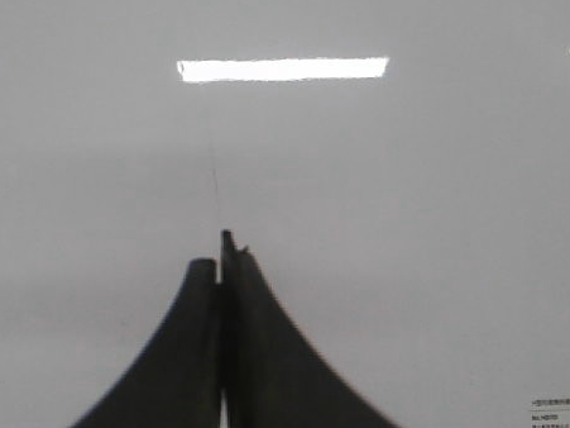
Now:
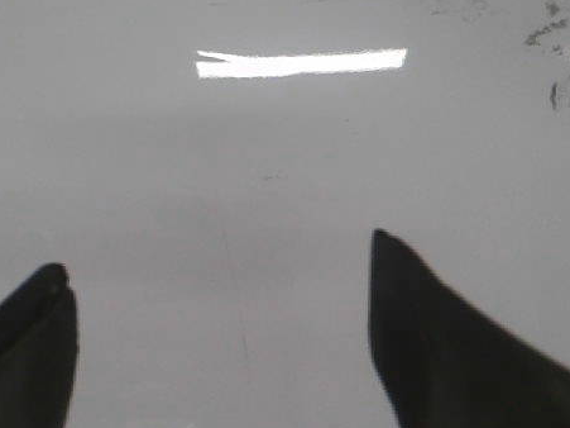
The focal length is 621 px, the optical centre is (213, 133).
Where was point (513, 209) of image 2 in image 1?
[522, 23]
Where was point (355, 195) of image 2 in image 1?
[344, 9]
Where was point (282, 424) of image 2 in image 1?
hidden
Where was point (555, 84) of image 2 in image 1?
out of view
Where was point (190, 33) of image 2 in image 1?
out of view
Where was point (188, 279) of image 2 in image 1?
[154, 106]
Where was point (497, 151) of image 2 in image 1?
out of view
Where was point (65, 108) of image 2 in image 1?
out of view
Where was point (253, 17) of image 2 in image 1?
out of view
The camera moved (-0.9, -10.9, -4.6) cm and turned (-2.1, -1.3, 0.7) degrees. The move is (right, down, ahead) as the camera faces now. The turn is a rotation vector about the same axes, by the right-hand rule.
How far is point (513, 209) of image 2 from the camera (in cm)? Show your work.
Match in image 1: (522, 23)
Lens distortion: small
With the camera's turn undone = (522, 23) rotated by (2.1, 1.3, -0.7) degrees = (541, -6)
Shift in y = -6 - 209 = -215 px
Pixels from centre = -6 - 133 = -139 px
Depth = (focal length * move down - pixels from centre * move ahead) / shift = (621 * (-10.9) - (-139) * (-4.6)) / (-215) = (-6768.9 - 639.4) / (-215) = -7408.3 / (-215) = 34.5 cm
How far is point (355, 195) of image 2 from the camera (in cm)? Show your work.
Match in image 1: (344, 9)
Lens distortion: small
With the camera's turn undone = (344, 9) rotated by (2.1, 1.3, -0.7) degrees = (358, -17)
Shift in y = -17 - 195 = -212 px
Pixels from centre = -17 - 133 = -150 px
Depth = (focal length * move down - pixels from centre * move ahead) / shift = (621 * (-10.9) - (-150) * (-4.6)) / (-212) = (-6768.9 - 690) / (-212) = -7458.9 / (-212) = 35.2 cm
